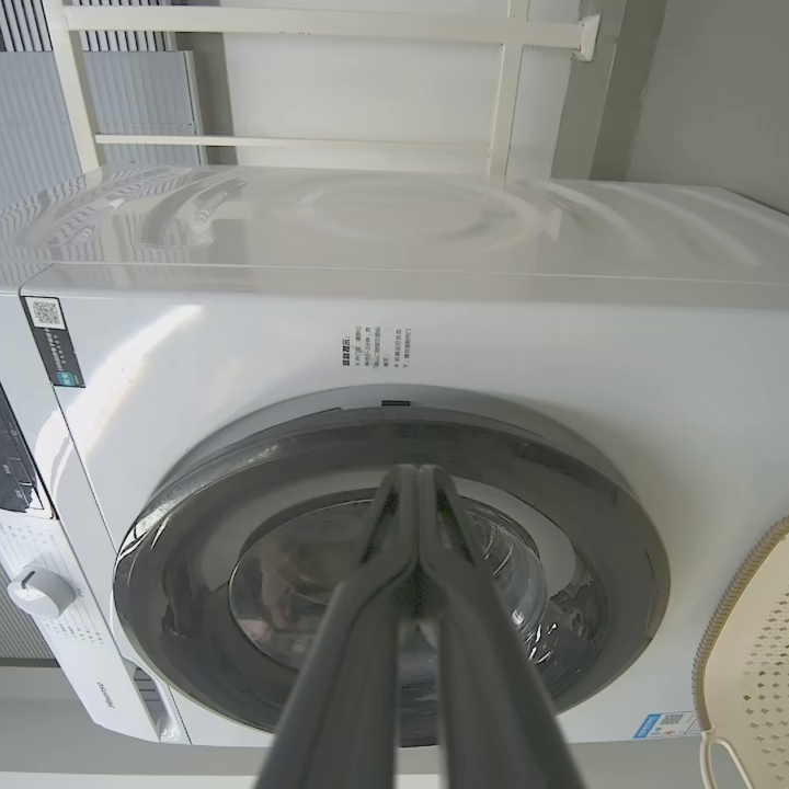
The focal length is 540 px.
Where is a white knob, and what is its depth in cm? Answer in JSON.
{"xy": [38, 590], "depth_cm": 46.2}
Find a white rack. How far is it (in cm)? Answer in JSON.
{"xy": [506, 31], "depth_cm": 92.9}
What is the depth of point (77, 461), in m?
0.404
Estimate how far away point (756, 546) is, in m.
0.448
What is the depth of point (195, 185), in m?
0.576
